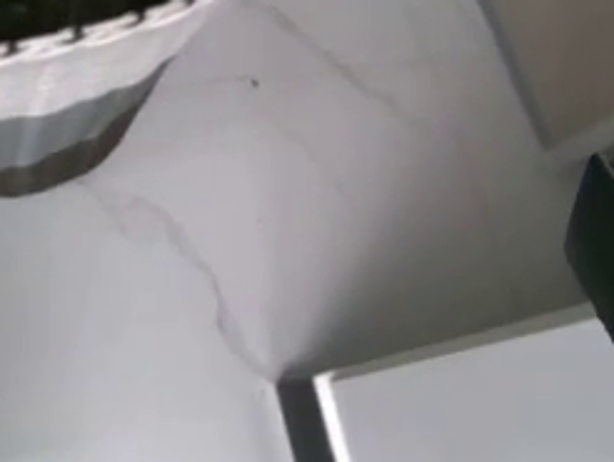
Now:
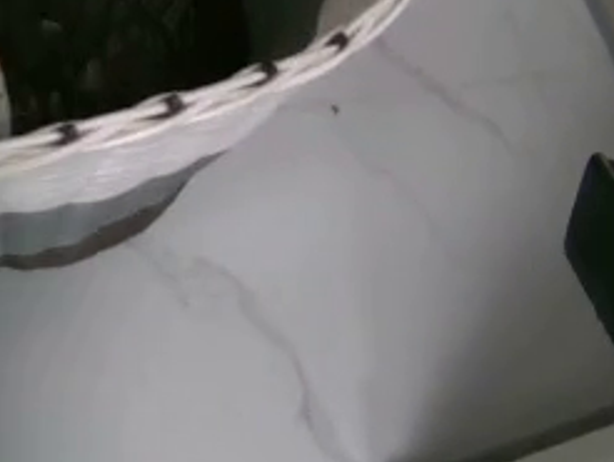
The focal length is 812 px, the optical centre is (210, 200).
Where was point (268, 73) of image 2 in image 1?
[140, 18]
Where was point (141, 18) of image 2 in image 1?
[94, 4]
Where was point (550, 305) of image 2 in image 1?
[432, 248]
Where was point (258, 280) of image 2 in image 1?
[184, 216]
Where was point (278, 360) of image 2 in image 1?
[199, 280]
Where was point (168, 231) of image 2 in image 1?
[111, 173]
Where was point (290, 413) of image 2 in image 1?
[207, 321]
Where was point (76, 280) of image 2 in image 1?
[35, 209]
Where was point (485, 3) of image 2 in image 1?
[388, 0]
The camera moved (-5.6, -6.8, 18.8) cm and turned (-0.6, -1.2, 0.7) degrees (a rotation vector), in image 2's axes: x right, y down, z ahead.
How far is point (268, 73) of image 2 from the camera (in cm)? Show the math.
In image 1: (140, 18)
Lens distortion: small
Corrected for the turn = (140, 18) rotated by (0.6, 1.2, -0.7) degrees = (155, 10)
Disparity in x = 155 − 268 = -113 px
Pixels from centre = 155 − 210 = -55 px
Depth = (focal length × move right − pixels from centre × move ahead) ÷ disparity = (812 × (-5.6) − (-55) × 18.8) ÷ (-113) = (-4547.2 − (-1034)) ÷ (-113) = -3513.2 ÷ (-113) = 31.1 cm
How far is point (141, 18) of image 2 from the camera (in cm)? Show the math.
In image 1: (94, 4)
Lens distortion: small
Corrected for the turn = (94, 4) rotated by (0.6, 1.2, -0.7) degrees = (109, -3)
Disparity in x = 109 − 141 = -32 px
Pixels from centre = 109 − 210 = -101 px
Depth = (focal length × move right − pixels from centre × move ahead) ÷ disparity = (812 × (-5.6) − (-101) × 18.8) ÷ (-32) = (-4547.2 − (-1898.8)) ÷ (-32) = -2648.4 ÷ (-32) = 82.8 cm
